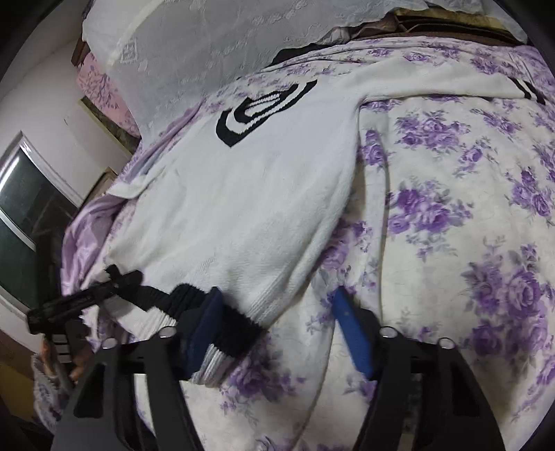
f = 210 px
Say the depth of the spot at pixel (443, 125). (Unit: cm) Approximately 13 centimetres.
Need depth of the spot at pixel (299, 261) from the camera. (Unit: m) Approximately 0.13 metres.
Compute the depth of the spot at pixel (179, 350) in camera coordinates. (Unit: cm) Approximately 7 centimetres.
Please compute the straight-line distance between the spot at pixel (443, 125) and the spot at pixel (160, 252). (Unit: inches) Approximately 13 inches.
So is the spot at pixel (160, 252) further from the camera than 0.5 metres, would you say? No.
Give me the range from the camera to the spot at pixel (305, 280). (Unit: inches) Approximately 5 inches.
